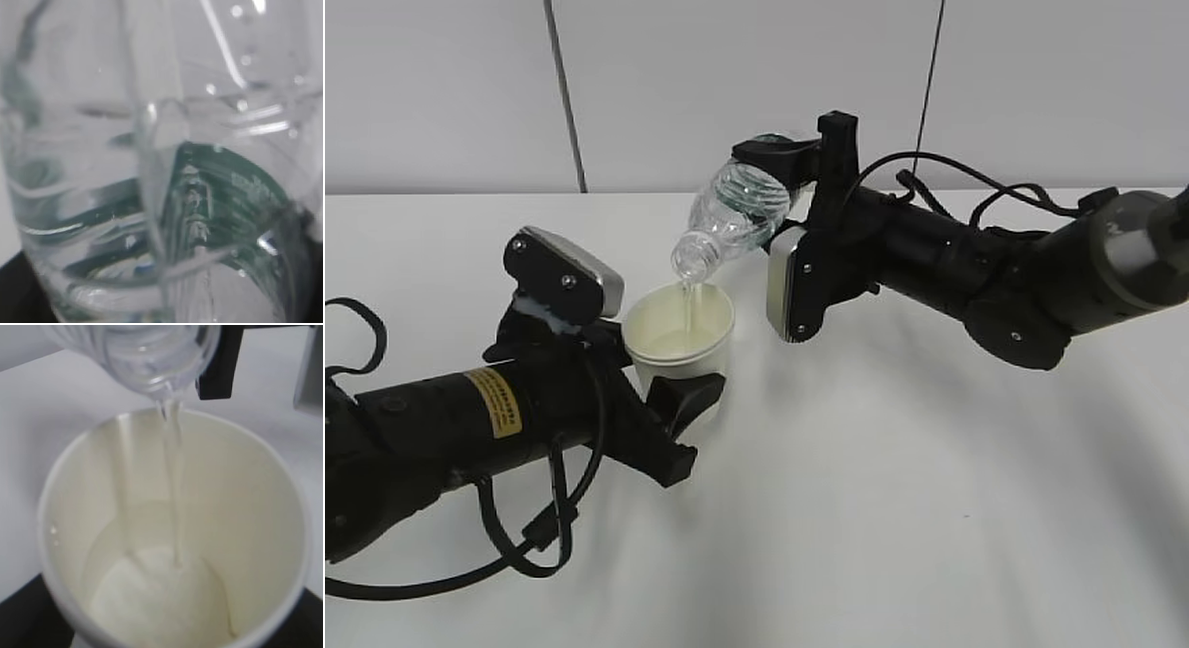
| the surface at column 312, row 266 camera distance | 9.0 cm. |
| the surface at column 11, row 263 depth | 8.9 cm. |
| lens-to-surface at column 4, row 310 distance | 7.3 cm. |
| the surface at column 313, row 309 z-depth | 9.0 cm. |
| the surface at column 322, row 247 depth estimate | 9.2 cm. |
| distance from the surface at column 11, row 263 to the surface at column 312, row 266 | 6.0 cm. |
